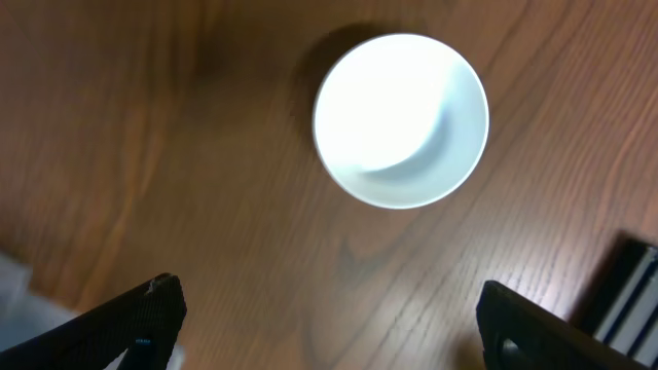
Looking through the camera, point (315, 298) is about 29.4 cm away.
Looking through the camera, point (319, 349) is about 29.7 cm away.
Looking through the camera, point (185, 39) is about 28.7 cm away.
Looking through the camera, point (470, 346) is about 28.4 cm away.
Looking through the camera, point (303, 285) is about 29.4 cm away.
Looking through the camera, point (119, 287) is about 31.1 cm away.
